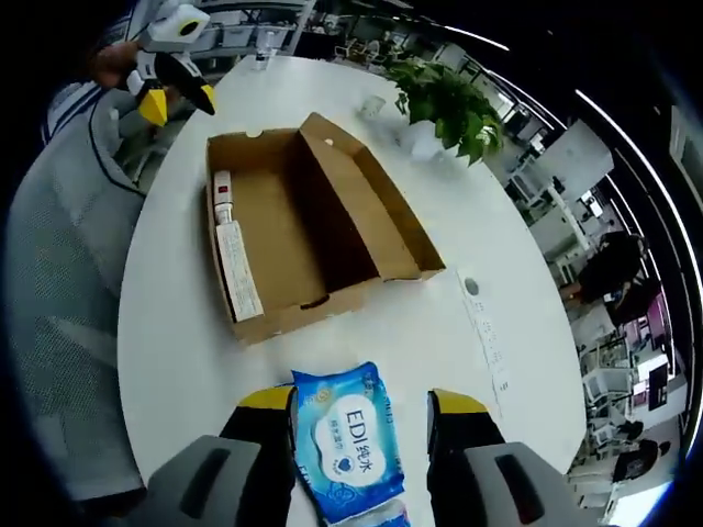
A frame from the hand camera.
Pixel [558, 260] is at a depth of 2.284 m.
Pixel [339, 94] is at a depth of 0.681 m.
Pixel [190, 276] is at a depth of 0.241 m.
